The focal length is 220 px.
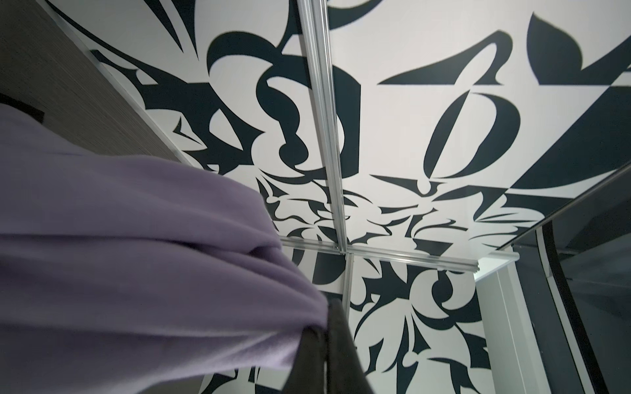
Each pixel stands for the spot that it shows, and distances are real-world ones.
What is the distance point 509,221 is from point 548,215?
79mm

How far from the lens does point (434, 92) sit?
0.35 m

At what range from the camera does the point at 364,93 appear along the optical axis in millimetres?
373

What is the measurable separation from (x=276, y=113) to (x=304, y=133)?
6.9 cm

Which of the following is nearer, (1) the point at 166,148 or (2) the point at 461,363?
(1) the point at 166,148

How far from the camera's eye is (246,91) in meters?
0.42

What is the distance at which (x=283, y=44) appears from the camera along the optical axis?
1.103ft

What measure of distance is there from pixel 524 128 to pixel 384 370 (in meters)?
0.77

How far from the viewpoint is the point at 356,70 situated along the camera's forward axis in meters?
0.34

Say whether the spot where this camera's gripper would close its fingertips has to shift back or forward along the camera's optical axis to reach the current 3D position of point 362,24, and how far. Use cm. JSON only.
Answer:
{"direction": "forward", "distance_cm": 20.1}

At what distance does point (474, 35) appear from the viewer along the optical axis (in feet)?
0.93

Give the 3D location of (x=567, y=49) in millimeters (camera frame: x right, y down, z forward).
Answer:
(307, -164, 276)

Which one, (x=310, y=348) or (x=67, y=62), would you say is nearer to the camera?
(x=310, y=348)

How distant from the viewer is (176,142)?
1.834ft

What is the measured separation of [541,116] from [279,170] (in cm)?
53.5

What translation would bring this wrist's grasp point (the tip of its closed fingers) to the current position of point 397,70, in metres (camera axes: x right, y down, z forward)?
(0.113, -0.219, 0.240)

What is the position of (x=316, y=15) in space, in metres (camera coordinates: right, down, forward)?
(-0.009, -0.202, 0.275)

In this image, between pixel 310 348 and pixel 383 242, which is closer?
pixel 310 348

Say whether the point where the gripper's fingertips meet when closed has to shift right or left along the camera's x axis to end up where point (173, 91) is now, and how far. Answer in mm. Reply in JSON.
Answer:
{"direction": "left", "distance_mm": 302}

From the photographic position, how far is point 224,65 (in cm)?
38.1

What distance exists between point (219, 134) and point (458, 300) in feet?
3.13

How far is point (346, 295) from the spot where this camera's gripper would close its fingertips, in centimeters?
83.8

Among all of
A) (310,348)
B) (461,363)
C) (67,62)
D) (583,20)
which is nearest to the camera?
(310,348)

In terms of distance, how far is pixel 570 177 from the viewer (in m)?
0.44

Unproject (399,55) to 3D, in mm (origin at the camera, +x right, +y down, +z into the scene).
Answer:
(109, -179, 317)

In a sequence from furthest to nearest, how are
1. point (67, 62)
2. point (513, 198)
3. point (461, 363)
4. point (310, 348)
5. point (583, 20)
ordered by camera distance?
1. point (461, 363)
2. point (513, 198)
3. point (67, 62)
4. point (583, 20)
5. point (310, 348)

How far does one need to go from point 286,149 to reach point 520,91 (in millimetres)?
435
